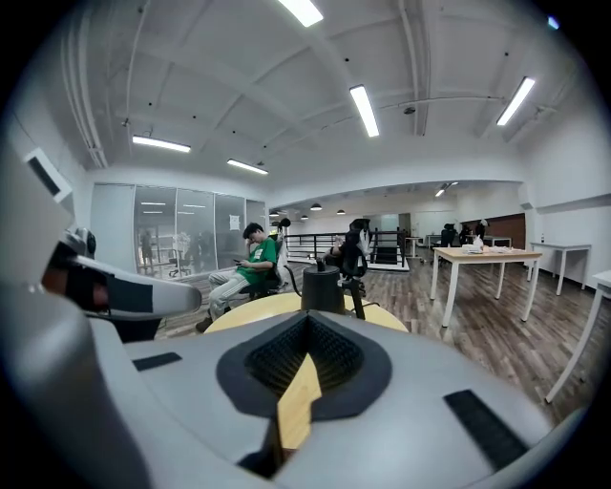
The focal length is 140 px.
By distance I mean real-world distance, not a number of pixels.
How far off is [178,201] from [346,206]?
6.03 meters

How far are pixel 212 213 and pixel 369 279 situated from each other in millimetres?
5140

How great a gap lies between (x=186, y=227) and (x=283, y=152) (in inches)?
157.13

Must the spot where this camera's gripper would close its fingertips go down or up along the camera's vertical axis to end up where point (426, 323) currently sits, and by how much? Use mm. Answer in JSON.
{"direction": "down", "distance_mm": 915}

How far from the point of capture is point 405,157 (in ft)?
10.37

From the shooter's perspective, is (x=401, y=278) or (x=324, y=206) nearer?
(x=401, y=278)

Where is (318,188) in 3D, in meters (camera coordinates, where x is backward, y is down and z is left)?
(-4.778, -1.800, -0.377)

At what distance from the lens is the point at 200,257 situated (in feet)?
13.21

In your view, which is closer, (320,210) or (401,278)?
(401,278)

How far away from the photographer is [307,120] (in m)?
3.15

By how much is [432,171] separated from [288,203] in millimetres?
4893

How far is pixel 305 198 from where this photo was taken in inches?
200.71

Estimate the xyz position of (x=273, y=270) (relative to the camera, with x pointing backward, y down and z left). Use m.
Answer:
(-1.921, 0.409, 0.464)

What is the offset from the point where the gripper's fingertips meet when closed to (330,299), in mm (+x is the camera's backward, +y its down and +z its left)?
(-300, 120, -76)

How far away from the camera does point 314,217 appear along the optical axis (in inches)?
252.60

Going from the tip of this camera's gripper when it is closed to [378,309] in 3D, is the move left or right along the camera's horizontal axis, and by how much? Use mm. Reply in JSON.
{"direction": "right", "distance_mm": 278}

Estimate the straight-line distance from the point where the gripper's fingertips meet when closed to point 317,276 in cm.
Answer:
30.9

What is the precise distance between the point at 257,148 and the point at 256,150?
12.2 centimetres

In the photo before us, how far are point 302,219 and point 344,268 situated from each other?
15.913 feet

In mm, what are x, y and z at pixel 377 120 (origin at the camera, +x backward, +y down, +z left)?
(-2801, -3038, -1772)

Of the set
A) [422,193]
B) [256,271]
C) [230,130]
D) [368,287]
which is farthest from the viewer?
[422,193]

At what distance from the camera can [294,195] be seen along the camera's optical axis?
5.37 meters

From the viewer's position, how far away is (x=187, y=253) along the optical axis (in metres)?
3.67

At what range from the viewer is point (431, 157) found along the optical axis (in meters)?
2.77

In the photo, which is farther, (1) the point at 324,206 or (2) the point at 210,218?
(1) the point at 324,206

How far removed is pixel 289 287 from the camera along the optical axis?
114.93 inches

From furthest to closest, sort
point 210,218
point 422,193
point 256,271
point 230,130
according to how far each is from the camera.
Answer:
point 422,193 → point 210,218 → point 230,130 → point 256,271
